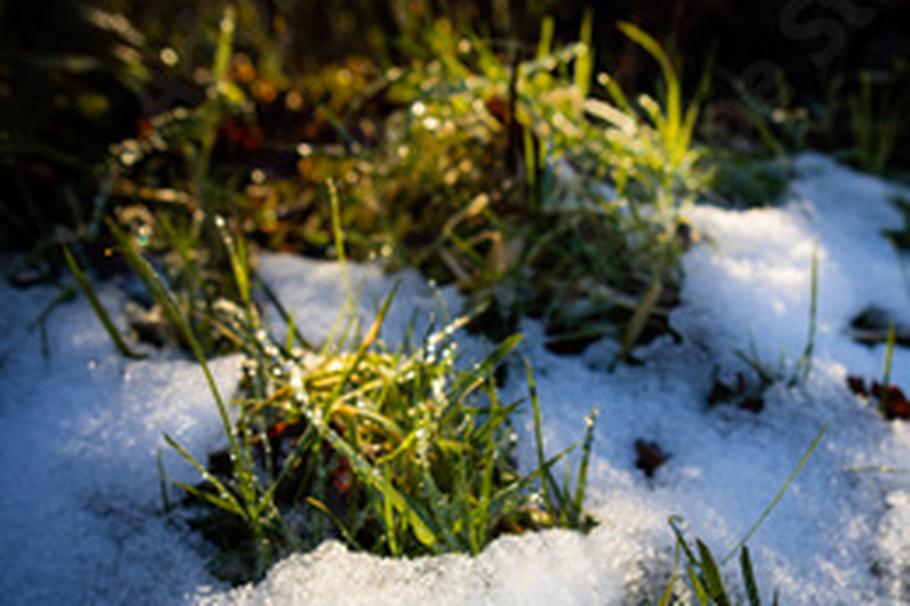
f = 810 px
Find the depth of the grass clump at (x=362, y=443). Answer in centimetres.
About 33.0cm from the camera.
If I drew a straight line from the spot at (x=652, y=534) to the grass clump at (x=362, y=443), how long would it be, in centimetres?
I get 12.1cm.
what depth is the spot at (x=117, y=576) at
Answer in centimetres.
It's 30.7cm away.
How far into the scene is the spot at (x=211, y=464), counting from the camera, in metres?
It's about 0.338m away.
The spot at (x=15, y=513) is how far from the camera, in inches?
About 12.8in from the camera.
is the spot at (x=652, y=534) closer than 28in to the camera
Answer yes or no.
Yes
